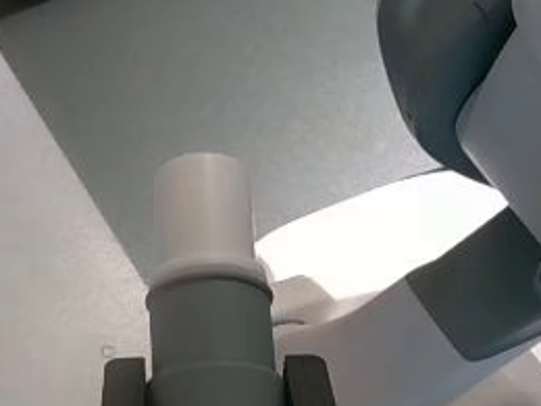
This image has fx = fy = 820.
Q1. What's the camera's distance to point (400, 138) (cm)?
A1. 169.9 cm

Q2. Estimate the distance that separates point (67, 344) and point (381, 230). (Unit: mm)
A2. 867 mm

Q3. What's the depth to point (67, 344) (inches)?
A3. 11.2 in

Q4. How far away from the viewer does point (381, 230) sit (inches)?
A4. 44.2 in

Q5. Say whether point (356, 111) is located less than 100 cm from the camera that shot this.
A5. no

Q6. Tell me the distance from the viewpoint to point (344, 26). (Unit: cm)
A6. 186.8 cm

